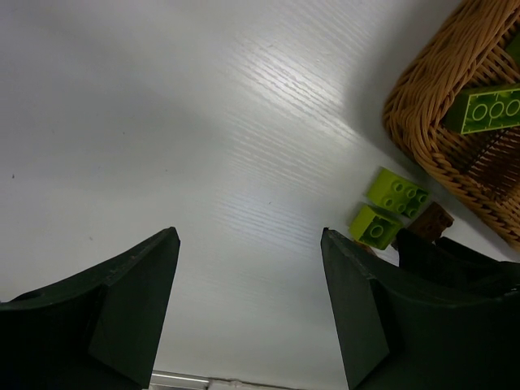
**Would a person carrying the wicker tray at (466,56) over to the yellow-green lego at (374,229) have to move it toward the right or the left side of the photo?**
Left.

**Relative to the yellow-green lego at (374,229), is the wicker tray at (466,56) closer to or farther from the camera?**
Closer.

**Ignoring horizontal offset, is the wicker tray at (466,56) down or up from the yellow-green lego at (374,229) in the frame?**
Up.

